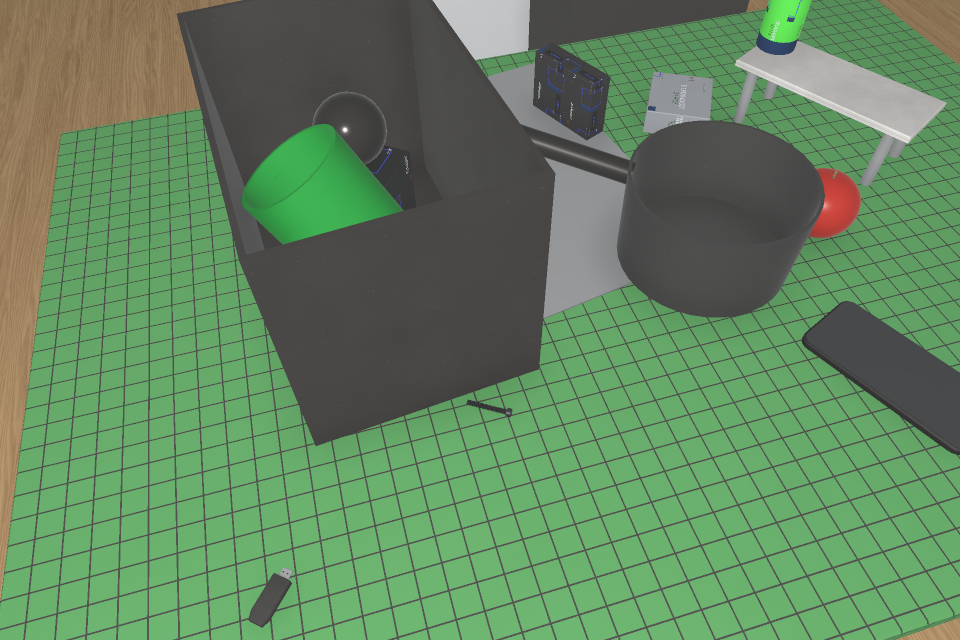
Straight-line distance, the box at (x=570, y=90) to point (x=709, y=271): twelve inches.
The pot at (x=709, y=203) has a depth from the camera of twenty-nine inches.
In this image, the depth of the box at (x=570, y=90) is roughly thirty-one inches.
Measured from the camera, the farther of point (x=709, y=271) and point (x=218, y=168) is point (x=709, y=271).
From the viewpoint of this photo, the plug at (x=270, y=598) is twenty inches away.
